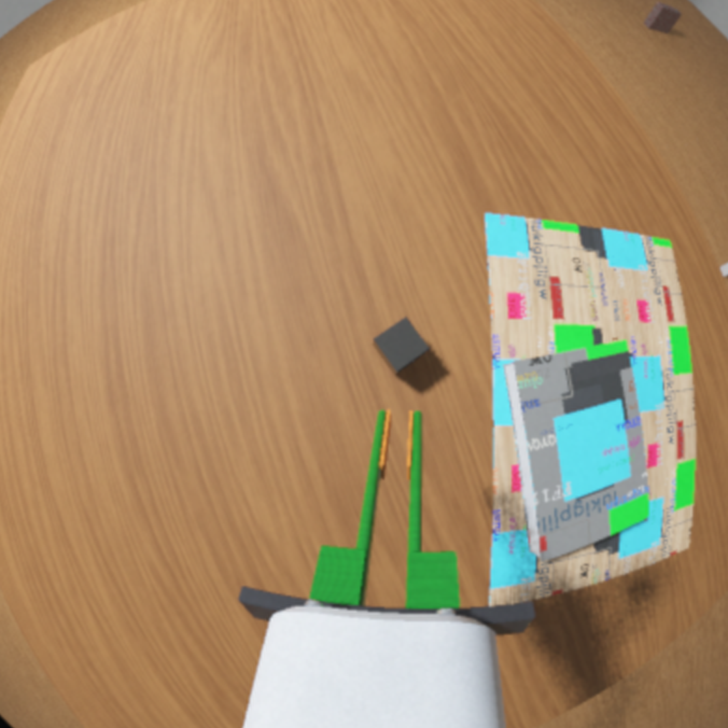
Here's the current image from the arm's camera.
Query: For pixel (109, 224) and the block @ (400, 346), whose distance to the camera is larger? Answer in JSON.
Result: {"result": "pixel (109, 224)"}
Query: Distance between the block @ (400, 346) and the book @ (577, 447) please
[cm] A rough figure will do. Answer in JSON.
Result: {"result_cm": 17}
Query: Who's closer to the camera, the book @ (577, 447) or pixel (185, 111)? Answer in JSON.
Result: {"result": "book @ (577, 447)"}
